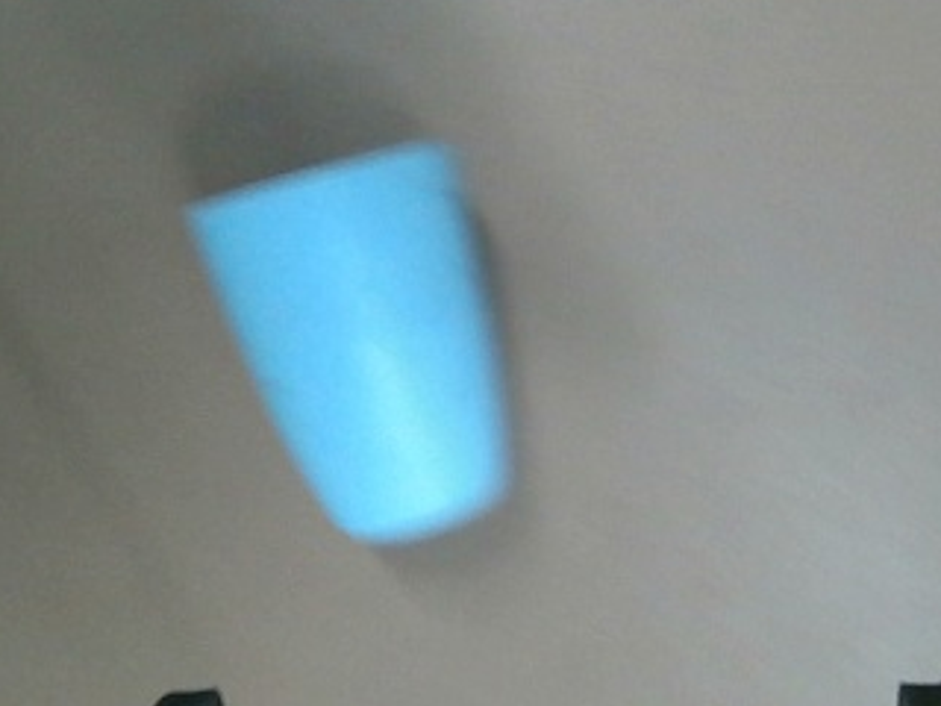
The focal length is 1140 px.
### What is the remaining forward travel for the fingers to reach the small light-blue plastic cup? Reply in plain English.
Depth-wise, along the approach, the small light-blue plastic cup lies in front of the fingers by 15.7 cm.

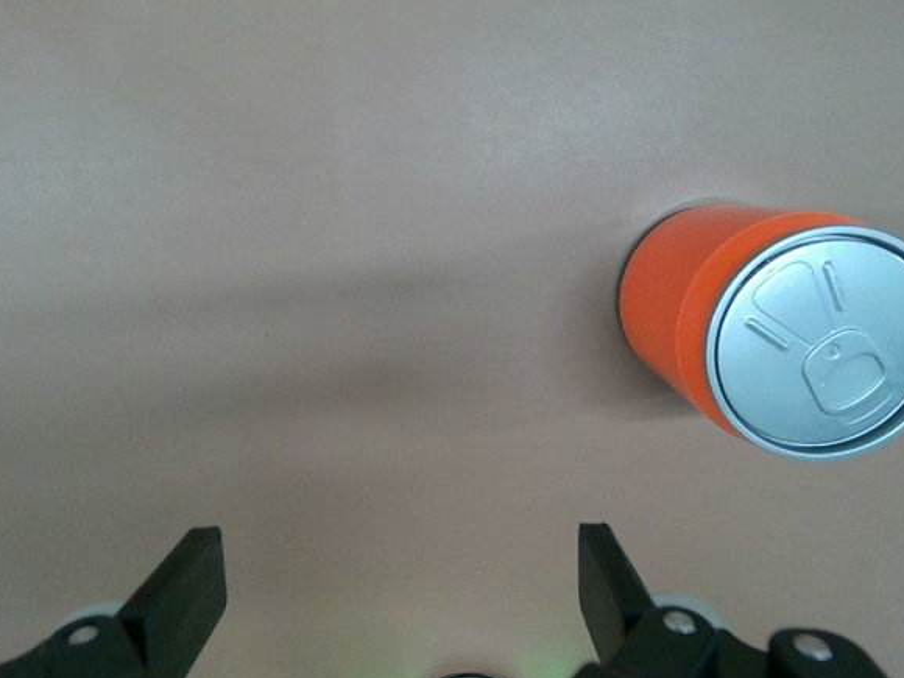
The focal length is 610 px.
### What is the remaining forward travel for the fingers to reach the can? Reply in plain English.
Depth-wise, along the approach, the can lies in front of the fingers by 23.9 cm.

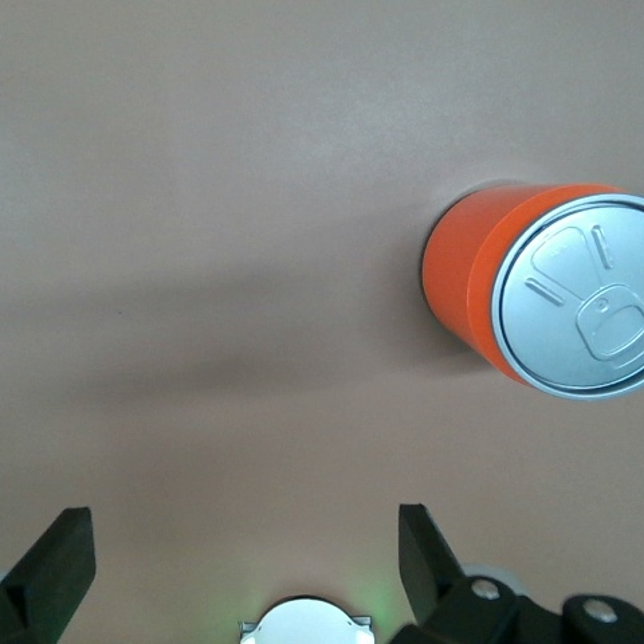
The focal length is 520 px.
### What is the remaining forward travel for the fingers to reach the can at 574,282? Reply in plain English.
Depth-wise, along the approach, the can at 574,282 lies in front of the fingers by 23.8 cm.

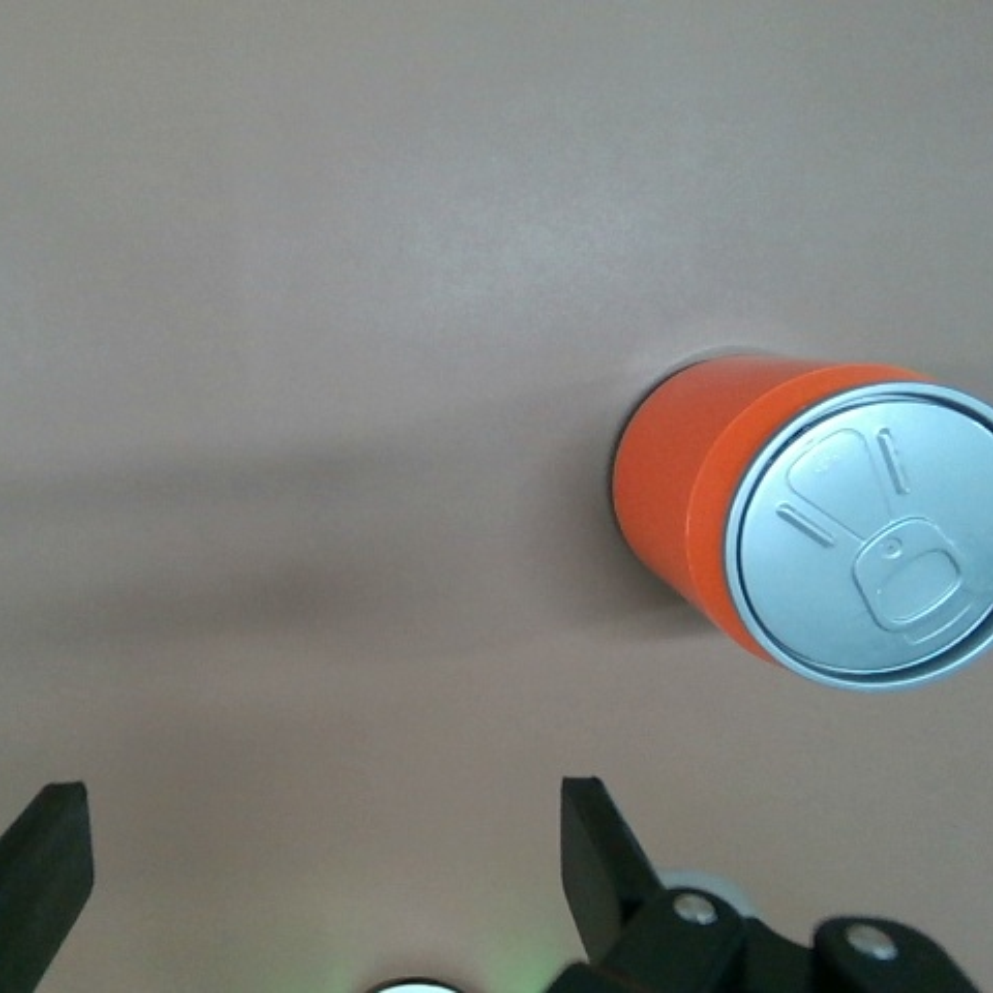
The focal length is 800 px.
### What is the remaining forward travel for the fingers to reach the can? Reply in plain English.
Depth-wise, along the approach, the can lies in front of the fingers by 24.3 cm.

